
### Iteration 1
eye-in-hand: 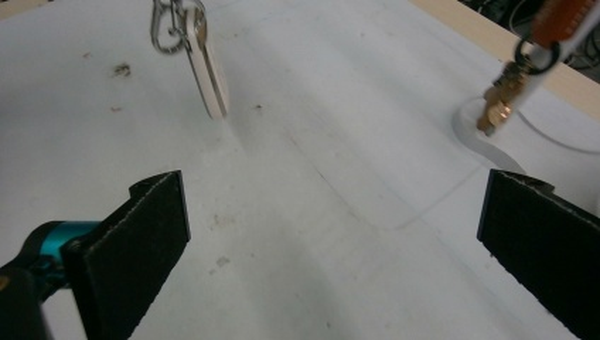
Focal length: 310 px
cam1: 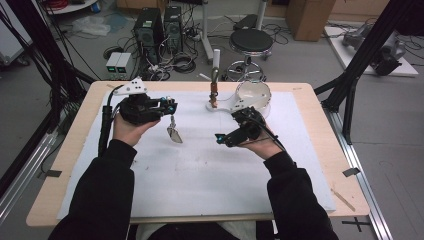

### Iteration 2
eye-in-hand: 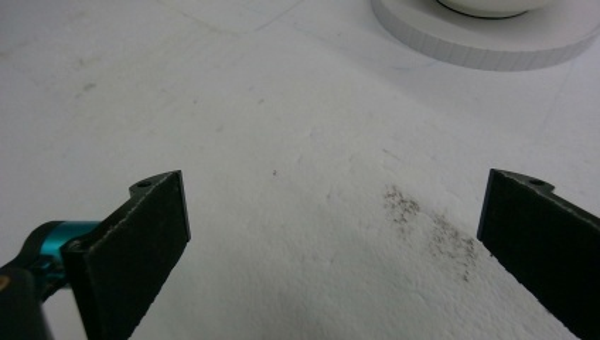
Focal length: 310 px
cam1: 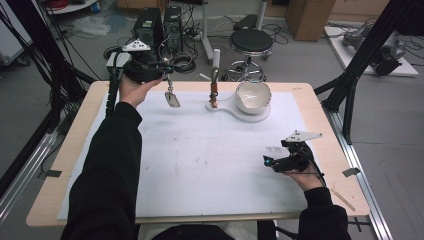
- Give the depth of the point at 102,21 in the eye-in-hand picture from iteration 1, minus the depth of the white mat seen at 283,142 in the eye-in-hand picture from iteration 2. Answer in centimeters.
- 19 centimeters.
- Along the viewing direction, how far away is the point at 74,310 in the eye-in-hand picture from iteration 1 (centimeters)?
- Approximately 20 centimeters.
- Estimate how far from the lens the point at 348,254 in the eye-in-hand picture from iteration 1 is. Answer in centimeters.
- Approximately 22 centimeters.
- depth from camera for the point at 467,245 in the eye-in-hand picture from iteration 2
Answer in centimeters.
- Approximately 14 centimeters.
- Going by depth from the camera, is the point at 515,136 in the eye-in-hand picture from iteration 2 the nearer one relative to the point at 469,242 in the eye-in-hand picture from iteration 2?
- No.
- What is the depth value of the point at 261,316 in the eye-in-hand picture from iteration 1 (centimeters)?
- Approximately 20 centimeters.
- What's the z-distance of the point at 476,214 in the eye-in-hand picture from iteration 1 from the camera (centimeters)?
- Approximately 23 centimeters.
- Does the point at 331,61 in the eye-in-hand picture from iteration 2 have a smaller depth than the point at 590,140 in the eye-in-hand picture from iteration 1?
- Yes.
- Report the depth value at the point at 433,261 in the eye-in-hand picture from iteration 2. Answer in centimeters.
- Approximately 14 centimeters.
